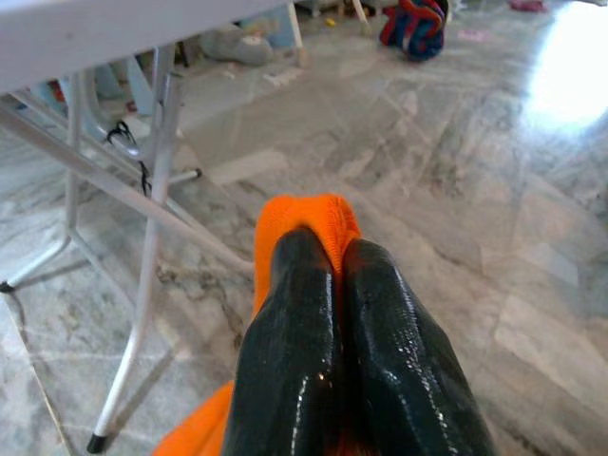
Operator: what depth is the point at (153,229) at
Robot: 60.6 cm
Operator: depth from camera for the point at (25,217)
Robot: 108.5 cm
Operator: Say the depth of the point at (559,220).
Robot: 107.3 cm
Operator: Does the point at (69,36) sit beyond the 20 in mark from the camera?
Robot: nope
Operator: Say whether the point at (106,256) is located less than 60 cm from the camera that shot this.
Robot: nope
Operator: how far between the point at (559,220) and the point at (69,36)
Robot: 120.6 cm
